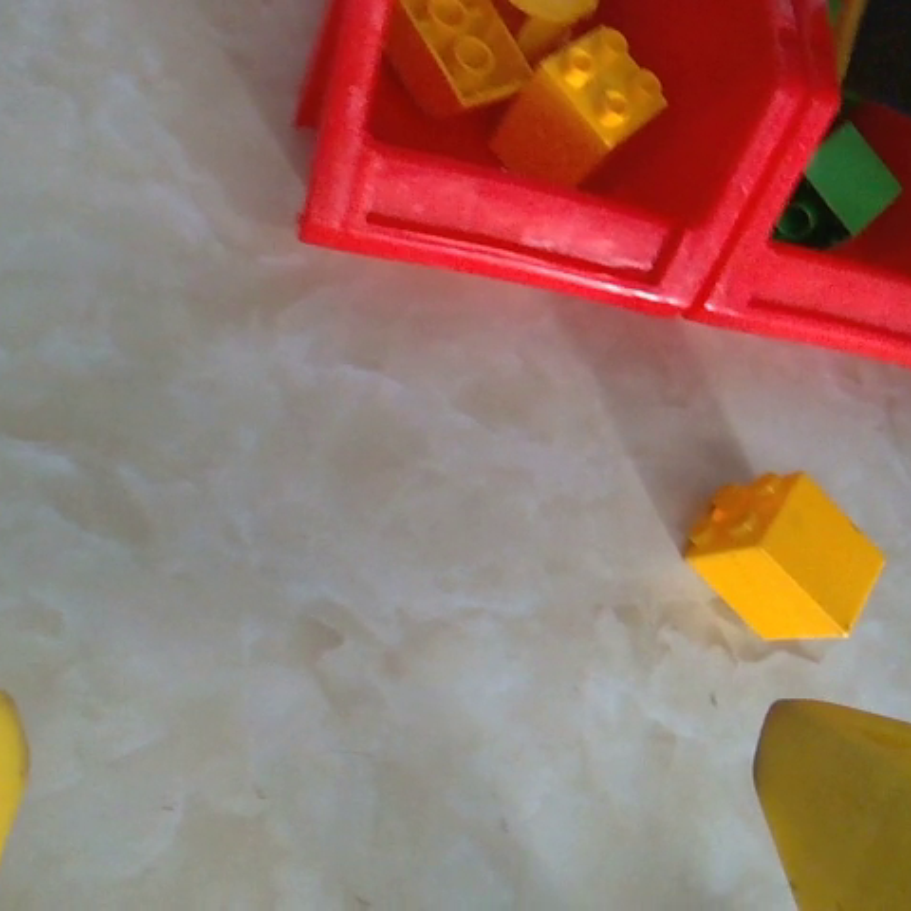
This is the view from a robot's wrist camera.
[request] Interpolating halfway from the translucent orange studded brick at <454, 52> toward the yellow-orange lego at <773, 545>, is the new point to the right or left of where you started?
[reply] right
[request] A crop window is centered on the translucent orange studded brick at <454, 52>. To re-center it on the yellow-orange lego at <773, 545>, which way should it slide, right or left?
[reply] right
